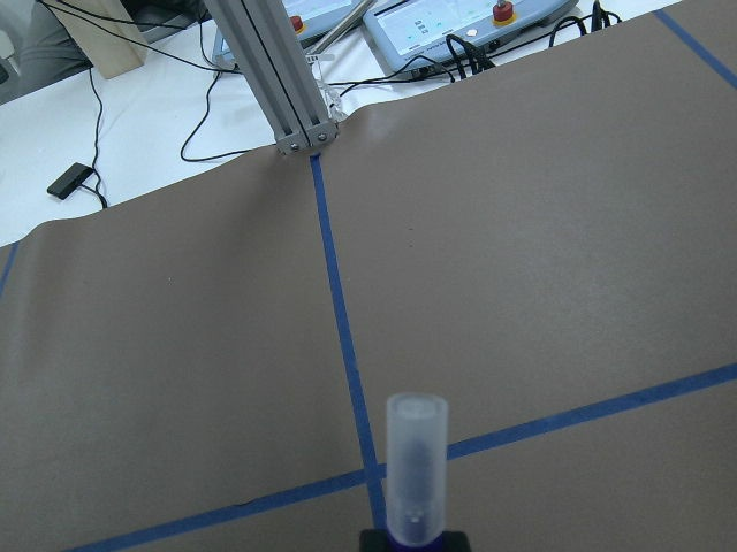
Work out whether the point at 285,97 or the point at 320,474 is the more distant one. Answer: The point at 285,97
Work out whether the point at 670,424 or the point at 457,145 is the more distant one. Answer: The point at 457,145
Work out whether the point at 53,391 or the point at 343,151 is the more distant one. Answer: The point at 343,151
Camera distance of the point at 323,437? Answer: 39.2 centimeters
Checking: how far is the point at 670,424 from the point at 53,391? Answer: 51.2 centimeters
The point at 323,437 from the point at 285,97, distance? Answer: 34.6 centimeters
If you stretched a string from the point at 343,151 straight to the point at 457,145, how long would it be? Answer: 12.6 centimeters
